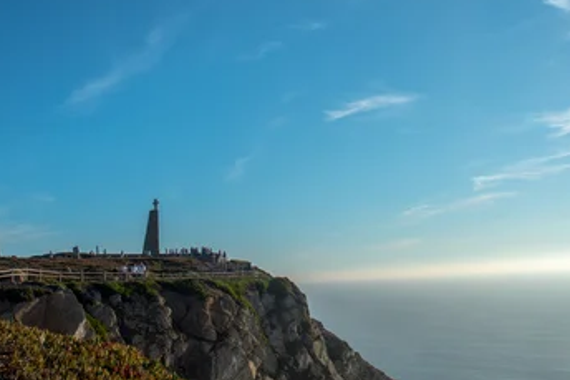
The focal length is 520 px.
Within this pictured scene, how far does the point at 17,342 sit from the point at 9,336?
0.62m

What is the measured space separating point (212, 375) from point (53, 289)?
889 centimetres

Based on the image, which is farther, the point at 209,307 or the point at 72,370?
the point at 209,307

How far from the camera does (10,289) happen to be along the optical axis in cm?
2340

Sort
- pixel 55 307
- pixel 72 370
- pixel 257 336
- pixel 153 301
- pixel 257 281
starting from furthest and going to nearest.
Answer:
pixel 257 281, pixel 257 336, pixel 153 301, pixel 55 307, pixel 72 370

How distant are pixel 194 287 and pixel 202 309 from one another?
5.62ft

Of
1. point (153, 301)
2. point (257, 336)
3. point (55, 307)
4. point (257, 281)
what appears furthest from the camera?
point (257, 281)

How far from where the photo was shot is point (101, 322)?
24663 mm

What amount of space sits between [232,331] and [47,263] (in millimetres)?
15875

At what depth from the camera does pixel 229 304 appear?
31092mm

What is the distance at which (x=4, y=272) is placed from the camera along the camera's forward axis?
25.3 metres

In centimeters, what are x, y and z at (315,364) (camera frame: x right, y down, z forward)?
(196, 1148, 3528)

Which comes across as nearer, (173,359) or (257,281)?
(173,359)

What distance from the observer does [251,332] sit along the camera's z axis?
32129 millimetres

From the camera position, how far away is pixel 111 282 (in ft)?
90.5

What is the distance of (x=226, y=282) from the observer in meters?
35.3

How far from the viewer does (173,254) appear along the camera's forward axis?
186ft

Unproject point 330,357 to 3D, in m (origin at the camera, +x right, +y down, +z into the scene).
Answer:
(3.31, 12.40, 39.63)

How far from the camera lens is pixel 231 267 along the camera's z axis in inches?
1815

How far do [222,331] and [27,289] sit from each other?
10.4 m

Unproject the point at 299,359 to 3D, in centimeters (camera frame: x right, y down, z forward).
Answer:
(85, 1099, 3470)

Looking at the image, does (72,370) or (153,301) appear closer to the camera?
(72,370)

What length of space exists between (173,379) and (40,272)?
47.6 feet
